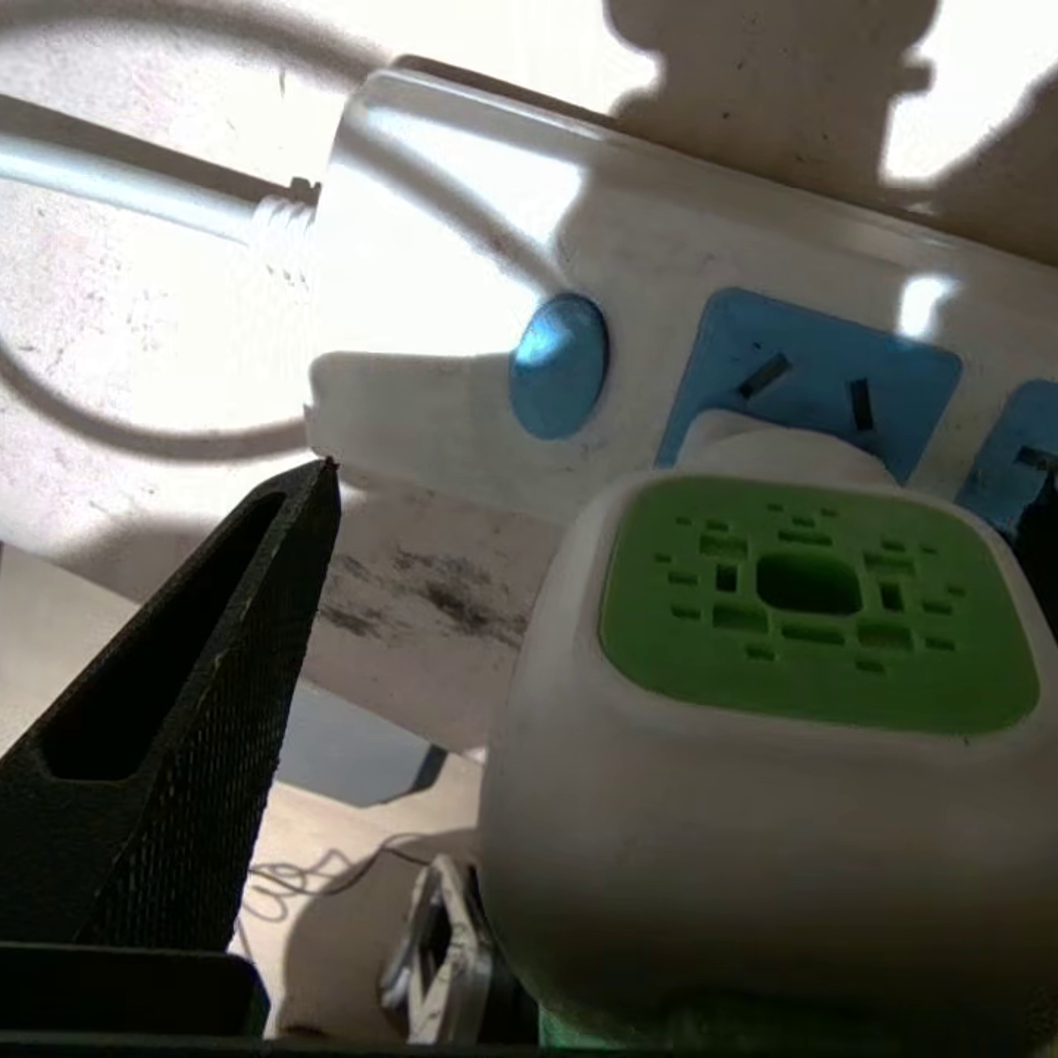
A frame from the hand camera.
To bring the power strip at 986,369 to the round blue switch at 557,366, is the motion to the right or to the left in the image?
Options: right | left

left

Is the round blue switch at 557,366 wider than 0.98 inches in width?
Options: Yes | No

No

